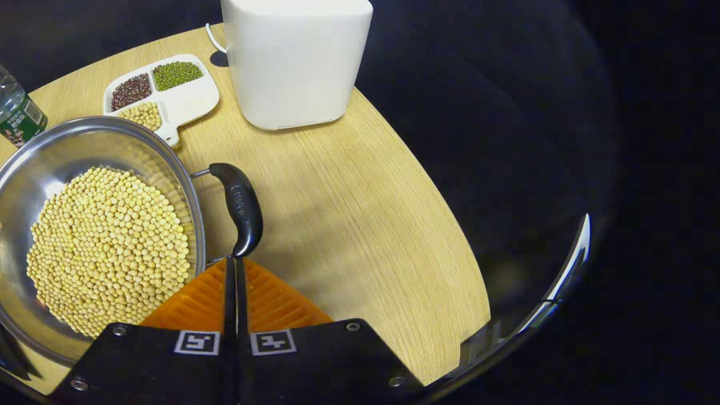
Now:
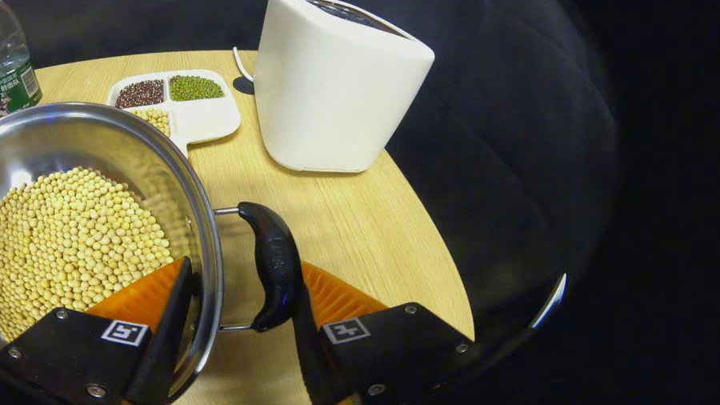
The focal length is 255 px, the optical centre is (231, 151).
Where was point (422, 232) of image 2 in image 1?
[405, 171]
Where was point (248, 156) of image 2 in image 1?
[232, 125]
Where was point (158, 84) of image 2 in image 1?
[144, 78]
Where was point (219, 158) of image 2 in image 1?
[207, 132]
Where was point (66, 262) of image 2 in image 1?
[104, 244]
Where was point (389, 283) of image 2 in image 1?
[374, 224]
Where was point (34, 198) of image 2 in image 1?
[65, 202]
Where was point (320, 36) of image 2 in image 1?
[251, 18]
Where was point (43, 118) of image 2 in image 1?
[52, 140]
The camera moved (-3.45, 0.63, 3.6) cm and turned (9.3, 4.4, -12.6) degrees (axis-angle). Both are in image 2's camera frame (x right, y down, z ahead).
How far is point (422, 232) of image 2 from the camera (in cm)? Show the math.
In image 1: (405, 171)
Lens distortion: too large to triangulate
Estimated depth ≈ 18.3 cm
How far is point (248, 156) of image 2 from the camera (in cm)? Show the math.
In image 1: (232, 125)
Lens distortion: small
With the camera's turn undone = (232, 125) rotated by (-9.3, -4.4, 12.6) degrees = (214, 165)
Disparity in x = 214 - 248 = -34 px
Pixels from centre = 214 - 231 = -17 px
Depth = (focal length * move right - pixels from centre * move ahead) / disparity = (255 * (-3.45) - (-17) * 3.6) / (-34) = (-879.75 - (-61.2)) / (-34) = -818.55 / (-34) = 24.1 cm
